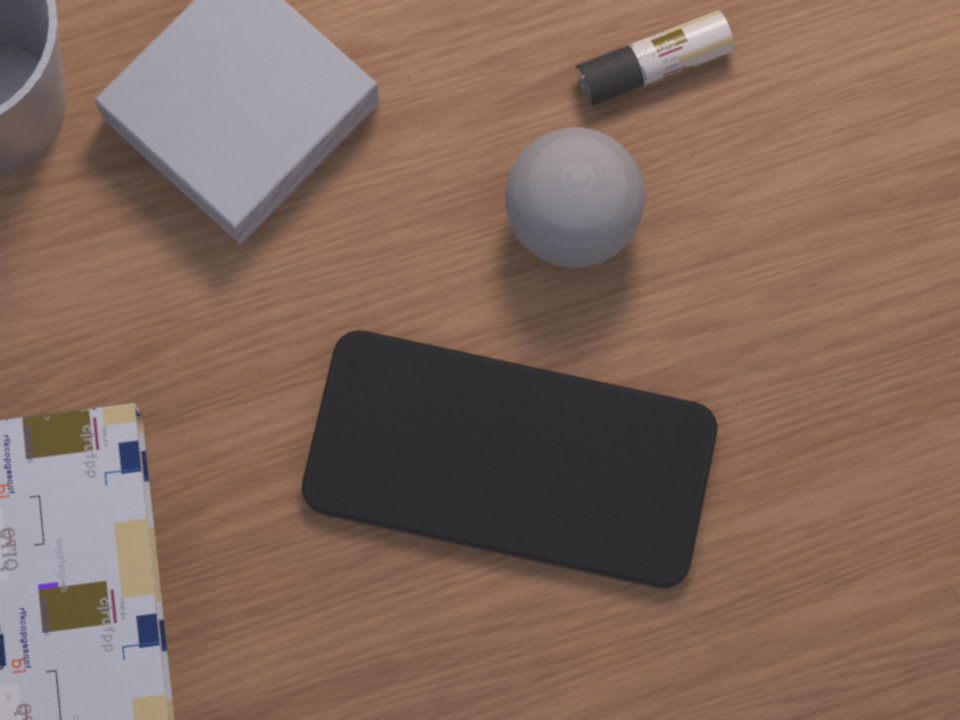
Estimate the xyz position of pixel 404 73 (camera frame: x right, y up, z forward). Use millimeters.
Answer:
(-32, 121, 999)

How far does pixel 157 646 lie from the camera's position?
922 millimetres

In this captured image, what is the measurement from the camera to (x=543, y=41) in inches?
39.47

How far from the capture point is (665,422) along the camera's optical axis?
0.960 m

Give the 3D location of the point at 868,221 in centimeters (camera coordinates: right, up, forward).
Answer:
(16.2, 5.8, 98.7)

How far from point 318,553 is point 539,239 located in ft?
0.508

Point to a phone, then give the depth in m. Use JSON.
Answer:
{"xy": [510, 459], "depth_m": 0.956}

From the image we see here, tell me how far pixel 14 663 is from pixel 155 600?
0.201ft

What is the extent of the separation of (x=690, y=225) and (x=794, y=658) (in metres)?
0.184

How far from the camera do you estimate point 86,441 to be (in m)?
0.939

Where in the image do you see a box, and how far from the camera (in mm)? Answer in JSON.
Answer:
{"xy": [238, 106], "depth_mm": 966}

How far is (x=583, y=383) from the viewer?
96.3cm

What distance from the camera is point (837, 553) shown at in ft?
3.141

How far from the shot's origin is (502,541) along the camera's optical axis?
0.949 m

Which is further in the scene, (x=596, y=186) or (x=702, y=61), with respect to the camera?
(x=702, y=61)

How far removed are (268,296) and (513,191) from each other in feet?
0.372

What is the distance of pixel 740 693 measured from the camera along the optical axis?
94.5cm

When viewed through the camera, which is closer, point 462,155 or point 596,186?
point 596,186
